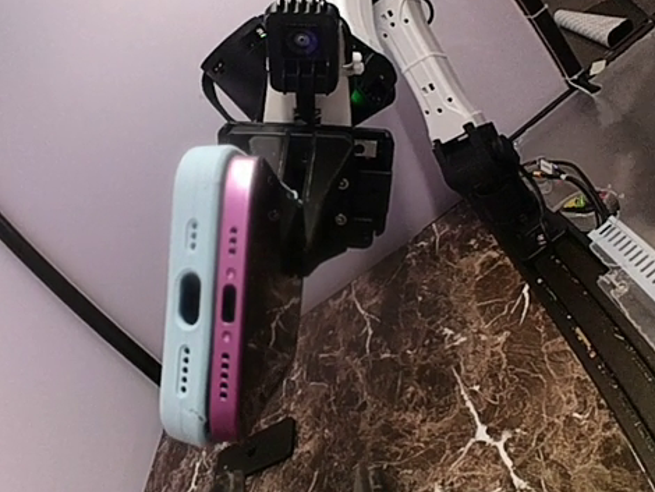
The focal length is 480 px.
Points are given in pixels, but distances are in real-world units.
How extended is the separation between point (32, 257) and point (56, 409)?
32.6 centimetres

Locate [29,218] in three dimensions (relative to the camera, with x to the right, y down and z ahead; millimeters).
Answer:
(-601, -55, 837)

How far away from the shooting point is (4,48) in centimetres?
68.0

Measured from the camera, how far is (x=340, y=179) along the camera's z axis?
0.802ft

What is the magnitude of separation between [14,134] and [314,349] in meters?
0.684

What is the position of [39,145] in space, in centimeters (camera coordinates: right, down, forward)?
(-53.7, -18.8, 77.0)

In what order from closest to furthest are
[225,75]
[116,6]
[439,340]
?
[225,75] → [439,340] → [116,6]

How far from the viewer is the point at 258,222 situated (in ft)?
0.352

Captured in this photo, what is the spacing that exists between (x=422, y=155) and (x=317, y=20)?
613mm

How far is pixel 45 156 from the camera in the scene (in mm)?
781

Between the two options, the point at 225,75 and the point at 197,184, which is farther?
the point at 225,75

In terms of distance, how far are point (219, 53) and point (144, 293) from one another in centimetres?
71.8

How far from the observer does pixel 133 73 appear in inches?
28.33

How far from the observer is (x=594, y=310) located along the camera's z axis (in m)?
0.418

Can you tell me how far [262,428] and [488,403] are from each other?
351 mm

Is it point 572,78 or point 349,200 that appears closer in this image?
point 349,200

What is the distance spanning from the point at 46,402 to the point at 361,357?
1.825 ft

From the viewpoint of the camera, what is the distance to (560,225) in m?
0.533

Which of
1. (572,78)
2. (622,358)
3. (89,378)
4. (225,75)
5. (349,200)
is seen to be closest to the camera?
(349,200)

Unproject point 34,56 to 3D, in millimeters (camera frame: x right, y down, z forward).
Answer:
(-518, -339, 693)

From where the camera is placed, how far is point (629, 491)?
27.0 cm

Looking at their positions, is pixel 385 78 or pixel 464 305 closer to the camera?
pixel 385 78

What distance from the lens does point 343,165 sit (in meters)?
0.236
